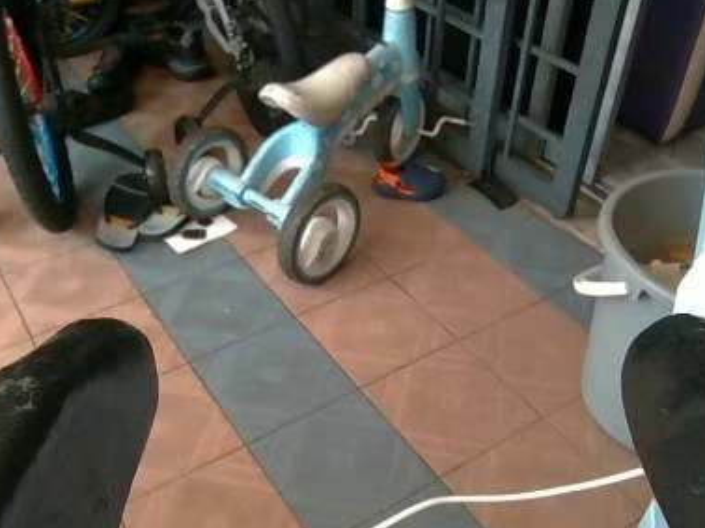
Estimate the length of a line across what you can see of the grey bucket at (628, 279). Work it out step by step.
Actual size ≈ 33.6 cm
Edges: (589, 406), (662, 171)
Size in pixels = sqrt((662 - 589)^2 + (406 - 171)^2) = 246 px
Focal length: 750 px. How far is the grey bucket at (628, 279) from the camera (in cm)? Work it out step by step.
Distance = focal length * actual size / size in pixels = 750 * 33.6 / 246 = 102.4 cm
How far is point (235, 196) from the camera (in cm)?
131.0
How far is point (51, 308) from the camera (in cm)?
122.4
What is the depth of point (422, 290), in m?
1.25
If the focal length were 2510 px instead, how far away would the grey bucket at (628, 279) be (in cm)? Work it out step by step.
Distance = focal length * actual size / size in pixels = 2510 * 33.6 / 246 = 342.8 cm
